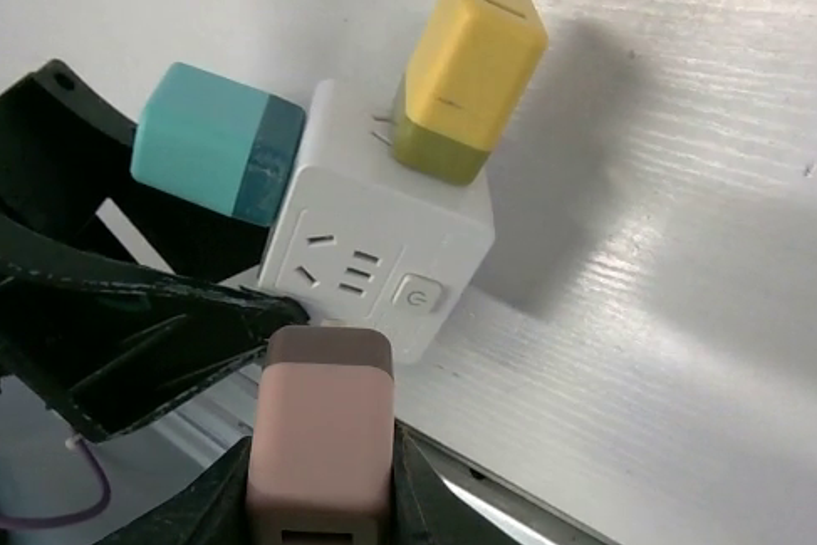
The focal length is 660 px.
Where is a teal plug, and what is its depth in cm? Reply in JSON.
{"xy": [217, 138], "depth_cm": 18.5}
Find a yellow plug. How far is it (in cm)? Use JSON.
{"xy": [477, 54], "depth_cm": 16.2}
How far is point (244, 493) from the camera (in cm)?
12.6
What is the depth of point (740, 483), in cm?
20.6
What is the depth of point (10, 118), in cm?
22.9
